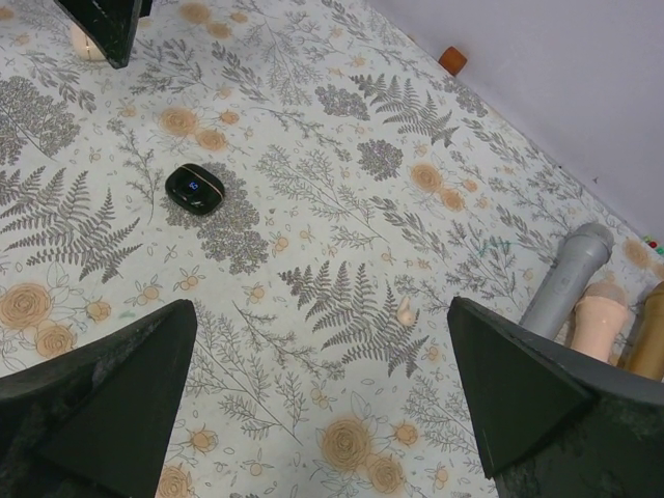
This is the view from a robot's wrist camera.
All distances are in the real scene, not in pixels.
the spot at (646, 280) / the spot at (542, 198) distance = 0.161 m
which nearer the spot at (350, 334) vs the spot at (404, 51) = The spot at (350, 334)
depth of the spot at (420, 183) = 0.532 m
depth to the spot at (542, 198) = 0.573 m
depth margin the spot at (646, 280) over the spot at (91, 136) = 0.109 m
